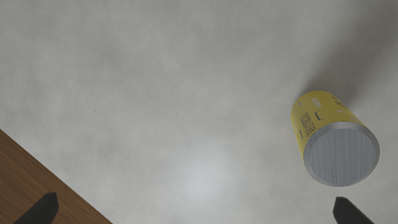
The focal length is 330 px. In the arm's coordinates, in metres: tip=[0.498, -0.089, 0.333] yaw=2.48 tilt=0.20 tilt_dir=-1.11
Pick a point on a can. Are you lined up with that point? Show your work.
Can: pixel (333, 140)
Going straight down, the gripper lands at: (242, 73)
Offset right in the picture ~ 0.074 m
Offset up in the picture ~ -0.030 m
Picture right, in the arm's axes = (cos(yaw), sin(yaw)) = (cos(2.48), sin(2.48)) = (-0.789, 0.614)
Picture up, in the arm's axes = (-sin(yaw), cos(yaw)) = (-0.614, -0.789)
Move = offset right * picture right + offset up * picture up = 0.074 * (-0.789, 0.614) + (-0.030) * (-0.614, -0.789) = (-0.040, 0.069) m
New position = tip + move = (0.498, -0.089) + (-0.040, 0.069) = (0.458, -0.020) m
Length of the move = sqrt((-0.040)**2 + 0.069**2) = 0.080 m
Lined up (within 0.02 m)? 0.080 >= 0.02, so no
